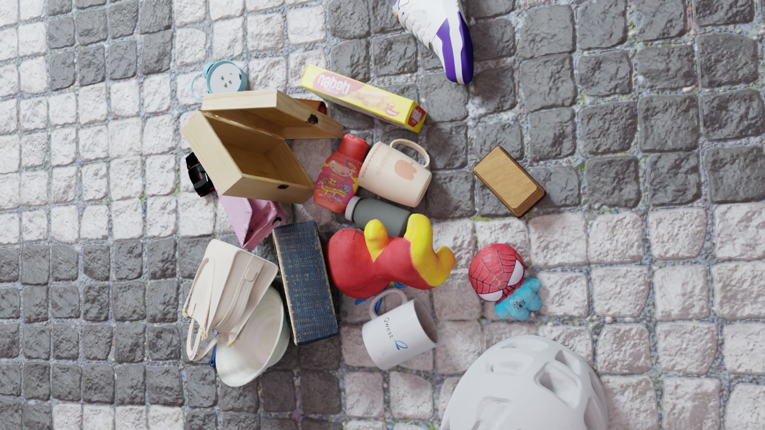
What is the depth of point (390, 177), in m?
0.865
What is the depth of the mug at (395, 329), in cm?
89.5
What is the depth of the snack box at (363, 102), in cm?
91.9
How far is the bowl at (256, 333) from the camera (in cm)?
93.8
